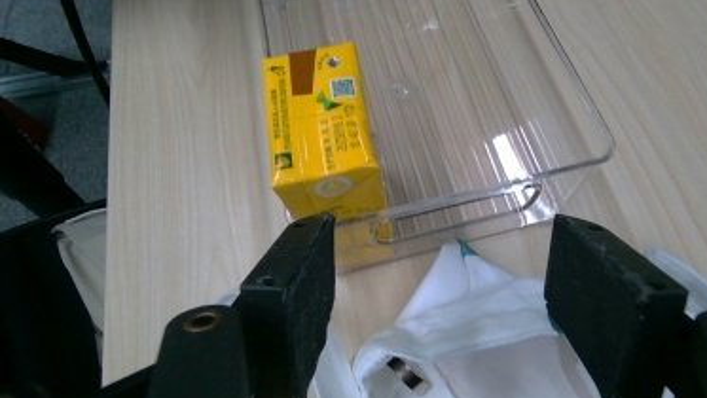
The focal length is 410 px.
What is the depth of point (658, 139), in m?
0.281
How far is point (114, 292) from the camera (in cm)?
25.2
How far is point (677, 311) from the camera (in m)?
0.066
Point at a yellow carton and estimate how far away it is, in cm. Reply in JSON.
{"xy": [325, 169], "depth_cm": 15.1}
